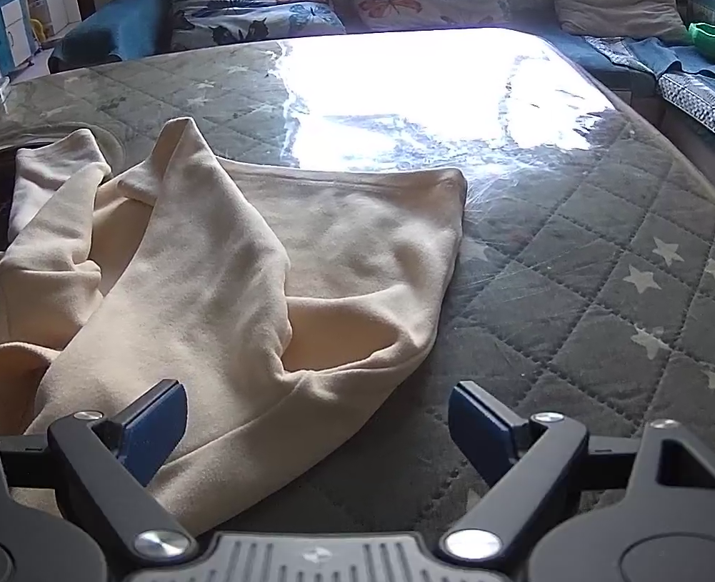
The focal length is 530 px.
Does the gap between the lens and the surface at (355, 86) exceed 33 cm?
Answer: yes
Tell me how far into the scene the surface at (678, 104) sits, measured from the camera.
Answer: The surface at (678, 104) sits about 136 cm away.
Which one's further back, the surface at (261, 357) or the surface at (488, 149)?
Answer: The surface at (488, 149) is further away.
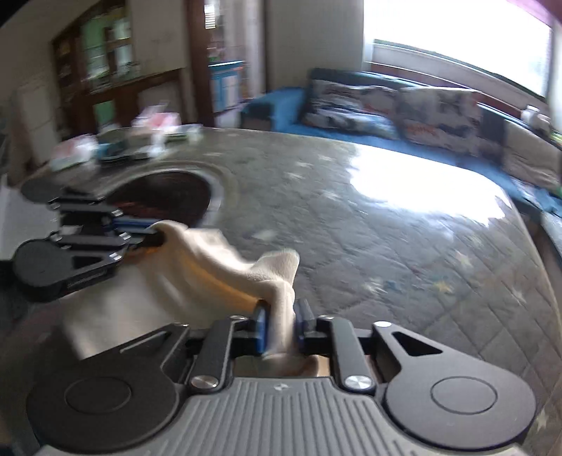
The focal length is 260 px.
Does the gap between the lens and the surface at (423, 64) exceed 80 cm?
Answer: yes
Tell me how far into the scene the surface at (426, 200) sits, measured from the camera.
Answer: The surface at (426, 200) sits about 34 cm away.
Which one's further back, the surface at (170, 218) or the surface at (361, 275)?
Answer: The surface at (170, 218) is further away.
